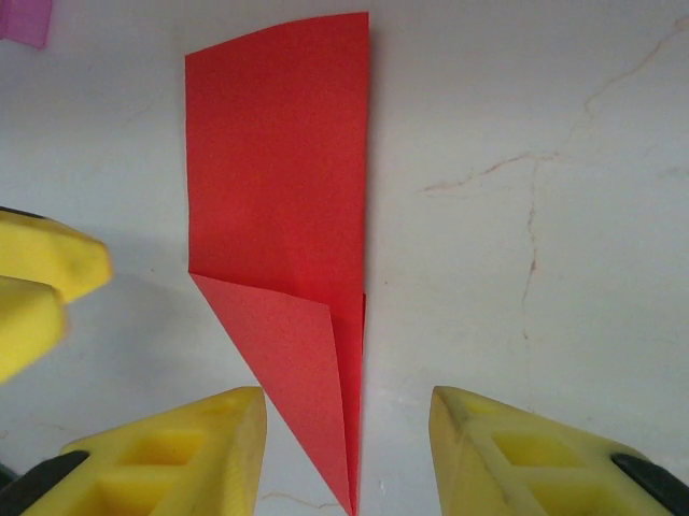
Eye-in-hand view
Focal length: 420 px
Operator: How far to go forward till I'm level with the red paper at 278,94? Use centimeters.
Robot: 12.0
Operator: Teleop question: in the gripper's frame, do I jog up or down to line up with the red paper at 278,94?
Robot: up
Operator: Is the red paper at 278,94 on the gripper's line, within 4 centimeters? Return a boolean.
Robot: false
